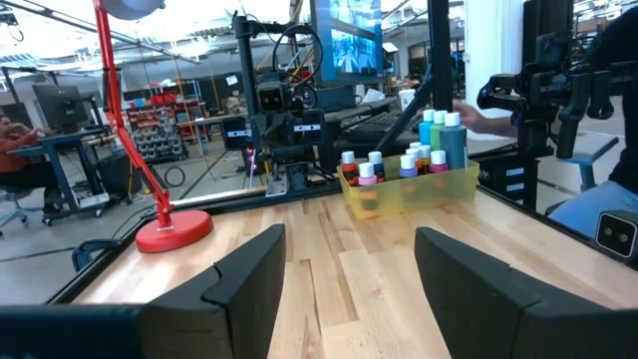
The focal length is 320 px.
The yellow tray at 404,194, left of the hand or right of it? right
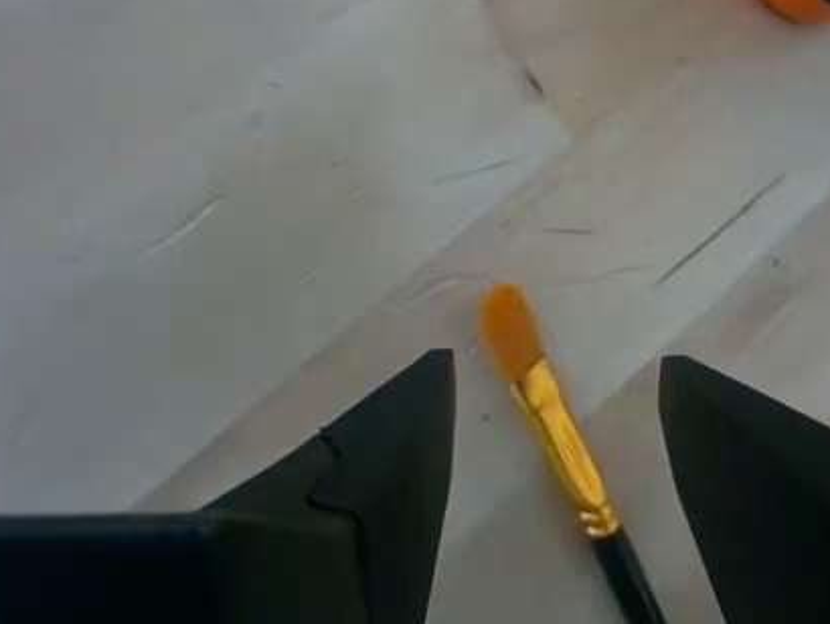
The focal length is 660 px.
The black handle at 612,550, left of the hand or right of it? right
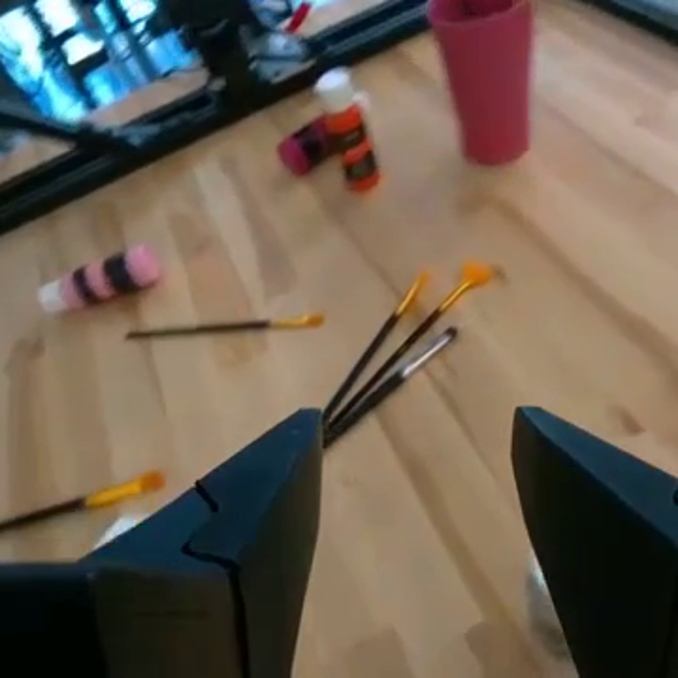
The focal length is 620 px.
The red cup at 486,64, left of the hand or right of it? right
